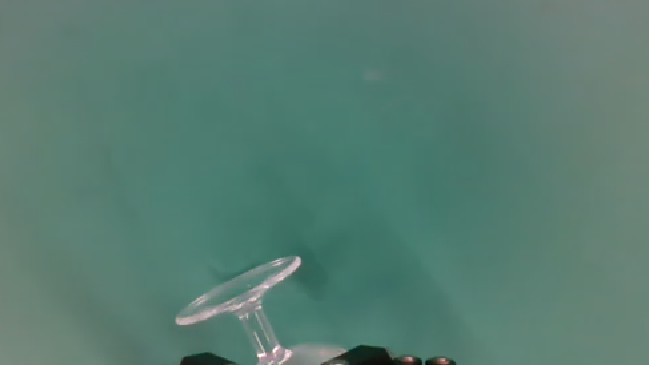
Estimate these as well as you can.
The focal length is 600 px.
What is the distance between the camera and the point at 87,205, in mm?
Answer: 311 millimeters
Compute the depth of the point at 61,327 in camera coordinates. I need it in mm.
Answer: 315 millimeters
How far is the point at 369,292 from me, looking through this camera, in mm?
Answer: 337 millimeters
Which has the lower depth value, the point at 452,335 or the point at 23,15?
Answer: the point at 23,15
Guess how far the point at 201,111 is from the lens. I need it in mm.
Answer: 315 millimeters
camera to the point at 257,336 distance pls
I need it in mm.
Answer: 330 millimeters
